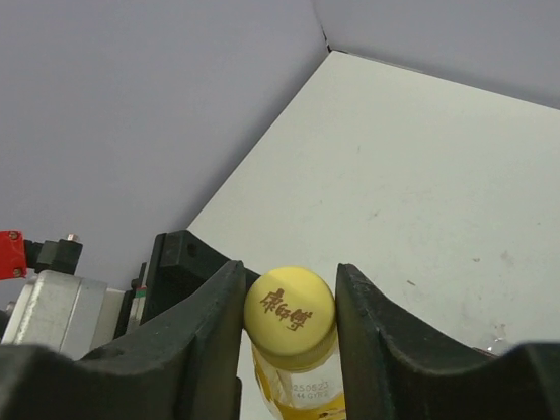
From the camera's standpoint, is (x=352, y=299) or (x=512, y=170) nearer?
(x=352, y=299)

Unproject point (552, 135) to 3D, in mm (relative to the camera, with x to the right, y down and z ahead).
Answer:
(406, -111, 633)

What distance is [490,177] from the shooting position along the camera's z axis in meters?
0.637

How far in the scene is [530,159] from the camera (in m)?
0.629

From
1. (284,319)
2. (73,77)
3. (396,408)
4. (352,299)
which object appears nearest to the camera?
(396,408)

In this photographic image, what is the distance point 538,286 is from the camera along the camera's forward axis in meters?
0.539

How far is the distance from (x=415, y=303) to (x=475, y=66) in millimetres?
400

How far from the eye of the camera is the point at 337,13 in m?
0.810

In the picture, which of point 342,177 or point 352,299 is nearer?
point 352,299

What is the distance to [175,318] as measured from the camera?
0.309 ft

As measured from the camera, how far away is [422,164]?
689 millimetres

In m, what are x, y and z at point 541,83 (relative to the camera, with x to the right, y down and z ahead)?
(0.395, -0.191, 0.644)

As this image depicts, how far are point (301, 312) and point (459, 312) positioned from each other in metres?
0.492

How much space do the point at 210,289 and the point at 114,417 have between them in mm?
64

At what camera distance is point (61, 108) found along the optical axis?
1.877 ft

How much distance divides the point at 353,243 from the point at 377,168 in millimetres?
138

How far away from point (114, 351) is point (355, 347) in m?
0.050

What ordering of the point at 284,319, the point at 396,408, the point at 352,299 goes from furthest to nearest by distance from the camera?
the point at 284,319 → the point at 352,299 → the point at 396,408

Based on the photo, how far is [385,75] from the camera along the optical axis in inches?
31.97

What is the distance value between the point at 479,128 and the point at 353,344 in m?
0.680

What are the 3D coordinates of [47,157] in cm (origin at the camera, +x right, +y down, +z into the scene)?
(-30.3, -6.9, 58.3)

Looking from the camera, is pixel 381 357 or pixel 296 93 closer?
pixel 381 357

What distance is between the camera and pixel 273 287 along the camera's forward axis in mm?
137
